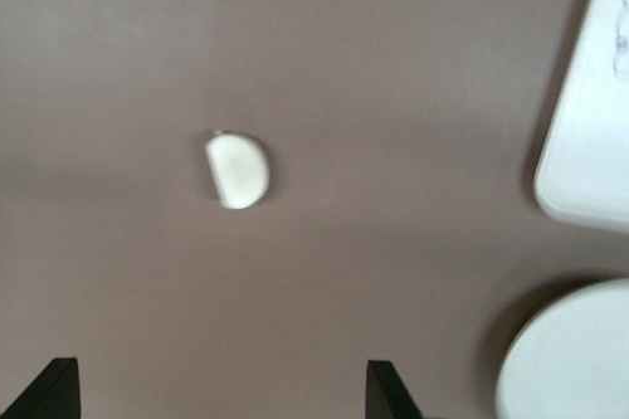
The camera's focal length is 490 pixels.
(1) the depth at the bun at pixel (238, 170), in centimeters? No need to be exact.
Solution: The depth is 40 cm.
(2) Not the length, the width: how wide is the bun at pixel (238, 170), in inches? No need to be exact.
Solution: Somewhere near 2 in.
